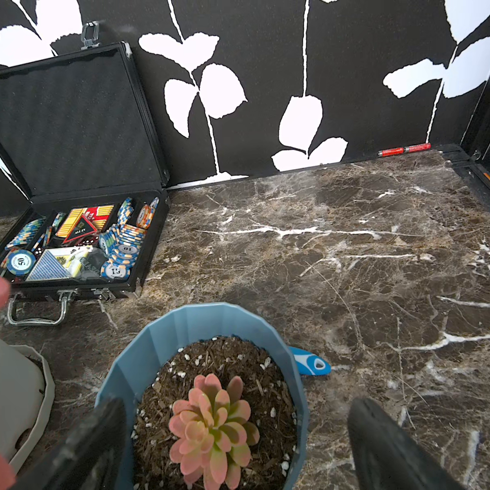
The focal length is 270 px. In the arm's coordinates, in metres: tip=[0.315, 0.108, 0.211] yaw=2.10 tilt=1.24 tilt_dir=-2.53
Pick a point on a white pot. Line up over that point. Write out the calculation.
White pot: pixel (14, 390)
Spot straight below the gripper: (271, 467)
Error right in the picture ≈ -0.264 m
Error up in the picture ≈ 0.068 m
Picture right, in the arm's axes = (cos(yaw), sin(yaw)) = (cos(2.10), sin(2.10)) = (-0.505, 0.863)
Picture up, in the arm's axes = (-sin(yaw), cos(yaw)) = (-0.863, -0.505)
Move = error right × picture right + error up × picture up = -0.264 × (-0.505, 0.863) + 0.068 × (-0.863, -0.505) = (0.075, -0.262) m
Target = tip + move = (0.315, 0.108) + (0.075, -0.262) = (0.390, -0.154) m
Length of the move = √(0.075² + (-0.262)²) = 0.273 m
Already lined up (within 0.02 m)? 0.273 ≥ 0.02, so no
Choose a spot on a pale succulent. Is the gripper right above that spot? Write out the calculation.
Pale succulent: pixel (213, 429)
Spot straight below the gripper: (271, 467)
Error right in the picture ≈ -0.034 m
Error up in the picture ≈ 0.017 m
Picture right, in the arm's axes = (cos(yaw), sin(yaw)) = (cos(2.10), sin(2.10)) = (-0.505, 0.863)
Picture up, in the arm's axes = (-sin(yaw), cos(yaw)) = (-0.863, -0.505)
Move = error right × picture right + error up × picture up = -0.034 × (-0.505, 0.863) + 0.017 × (-0.863, -0.505) = (0.002, -0.038) m
Target = tip + move = (0.315, 0.108) + (0.002, -0.038) = (0.317, 0.070) m
Length of the move = √(0.002² + (-0.038)²) = 0.038 m
Lined up (within 0.02 m)? 0.038 ≥ 0.02, so no
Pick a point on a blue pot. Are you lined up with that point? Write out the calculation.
Blue pot: pixel (192, 324)
Spot straight below the gripper: (271, 467)
Error right in the picture ≈ -0.055 m
Error up in the picture ≈ 0.087 m
Picture right, in the arm's axes = (cos(yaw), sin(yaw)) = (cos(2.10), sin(2.10)) = (-0.505, 0.863)
Picture up, in the arm's axes = (-sin(yaw), cos(yaw)) = (-0.863, -0.505)
Move = error right × picture right + error up × picture up = -0.055 × (-0.505, 0.863) + 0.087 × (-0.863, -0.505) = (-0.047, -0.091) m
Target = tip + move = (0.315, 0.108) + (-0.047, -0.091) = (0.268, 0.017) m
Length of the move = √((-0.047)² + (-0.091)²) = 0.102 m
Lined up (within 0.02 m)? 0.102 ≥ 0.02, so no
